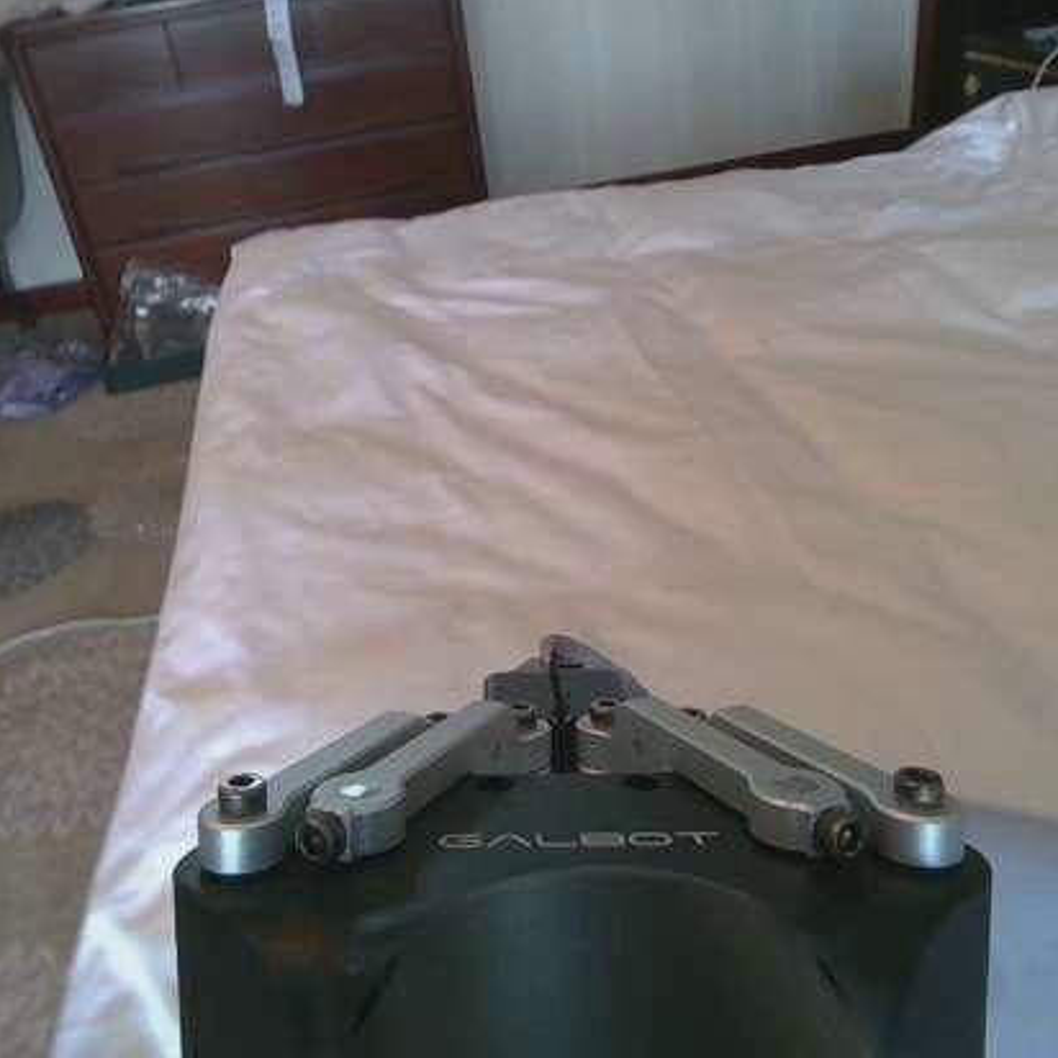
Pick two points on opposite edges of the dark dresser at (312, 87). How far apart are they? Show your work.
Physical size ≈ 115.5 cm
Edges: (55, 177), (462, 36)
Size in the image = √((462 - 55)² + (177 - 36)²) = 431 px
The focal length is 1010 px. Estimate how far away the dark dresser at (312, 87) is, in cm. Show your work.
Depth = focal length × physical size / size in the image = 1010 × 115.5 / 431 = 270.7 cm
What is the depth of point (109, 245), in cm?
280.4
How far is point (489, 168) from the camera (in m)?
3.380
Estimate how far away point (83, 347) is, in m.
2.782
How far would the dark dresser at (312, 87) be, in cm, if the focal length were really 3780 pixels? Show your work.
Depth = focal length × physical size / size in the image = 3780 × 115.5 / 431 = 1013.0 cm
